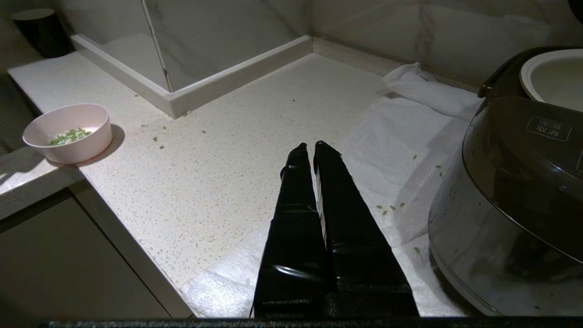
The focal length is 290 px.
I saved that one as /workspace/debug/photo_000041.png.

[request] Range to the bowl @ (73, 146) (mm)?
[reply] 450 millimetres
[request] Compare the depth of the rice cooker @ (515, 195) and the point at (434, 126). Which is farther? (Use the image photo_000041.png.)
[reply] the point at (434, 126)
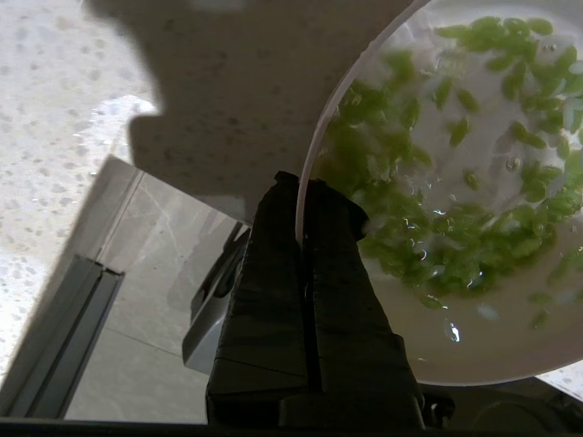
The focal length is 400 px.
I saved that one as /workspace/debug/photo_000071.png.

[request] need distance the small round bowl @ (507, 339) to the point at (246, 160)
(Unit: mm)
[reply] 131 millimetres
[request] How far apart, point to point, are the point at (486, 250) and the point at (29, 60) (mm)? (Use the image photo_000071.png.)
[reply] 175 millimetres
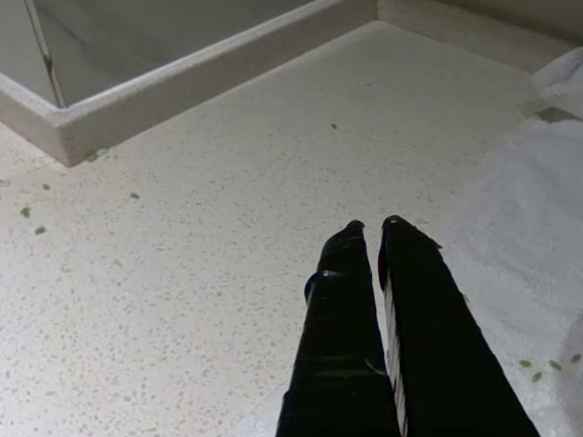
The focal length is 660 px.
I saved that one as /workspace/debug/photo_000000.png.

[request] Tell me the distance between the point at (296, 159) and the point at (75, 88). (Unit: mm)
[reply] 193 millimetres
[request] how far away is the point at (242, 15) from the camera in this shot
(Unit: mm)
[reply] 672 millimetres
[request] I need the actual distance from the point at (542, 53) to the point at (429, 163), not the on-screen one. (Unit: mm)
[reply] 213 millimetres
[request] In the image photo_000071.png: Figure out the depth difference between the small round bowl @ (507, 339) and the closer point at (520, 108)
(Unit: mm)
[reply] 24 millimetres
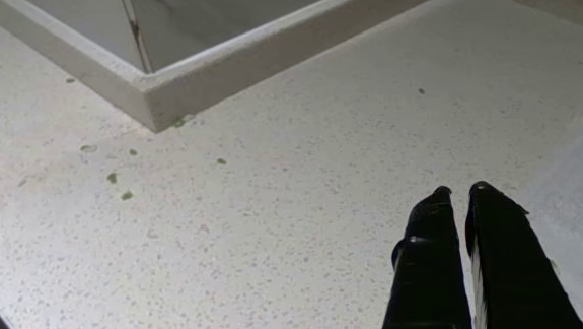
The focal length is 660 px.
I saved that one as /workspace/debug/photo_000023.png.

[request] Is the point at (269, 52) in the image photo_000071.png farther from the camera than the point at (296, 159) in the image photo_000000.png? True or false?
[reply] false
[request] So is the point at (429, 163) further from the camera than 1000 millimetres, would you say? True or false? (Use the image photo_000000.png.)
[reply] false
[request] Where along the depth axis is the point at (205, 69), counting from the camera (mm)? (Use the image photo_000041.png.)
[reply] 577 millimetres
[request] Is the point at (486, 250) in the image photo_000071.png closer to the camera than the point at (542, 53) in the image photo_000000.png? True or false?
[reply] true
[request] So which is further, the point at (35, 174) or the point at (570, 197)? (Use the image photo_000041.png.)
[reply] the point at (35, 174)
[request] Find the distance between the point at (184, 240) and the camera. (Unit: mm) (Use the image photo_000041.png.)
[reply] 371 millimetres
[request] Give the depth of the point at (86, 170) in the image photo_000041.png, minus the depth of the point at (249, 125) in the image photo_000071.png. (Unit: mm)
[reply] 331 millimetres
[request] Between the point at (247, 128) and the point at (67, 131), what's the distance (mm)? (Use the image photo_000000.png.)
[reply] 156 millimetres
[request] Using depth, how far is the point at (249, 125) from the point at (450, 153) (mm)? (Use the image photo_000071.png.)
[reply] 74 millimetres
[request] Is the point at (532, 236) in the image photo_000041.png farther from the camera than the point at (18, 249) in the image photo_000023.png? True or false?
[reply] false
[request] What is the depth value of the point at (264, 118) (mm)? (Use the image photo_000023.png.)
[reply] 598 millimetres
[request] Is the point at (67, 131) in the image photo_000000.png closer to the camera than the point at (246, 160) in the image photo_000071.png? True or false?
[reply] false
